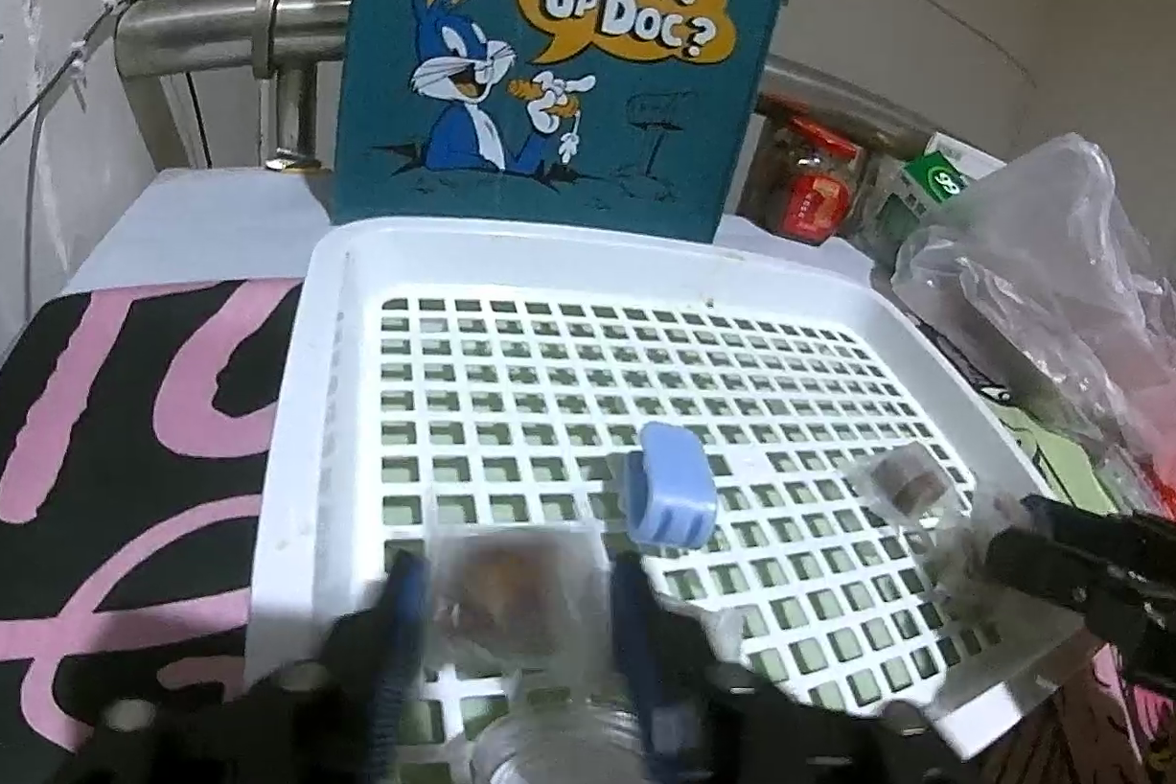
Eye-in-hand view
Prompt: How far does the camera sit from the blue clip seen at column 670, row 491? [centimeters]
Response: 15.4

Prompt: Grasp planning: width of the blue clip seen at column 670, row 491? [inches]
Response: 1.0

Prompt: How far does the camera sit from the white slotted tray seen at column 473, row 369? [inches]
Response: 8.6

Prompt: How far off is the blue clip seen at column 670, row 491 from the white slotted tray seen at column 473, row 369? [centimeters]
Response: 9.4

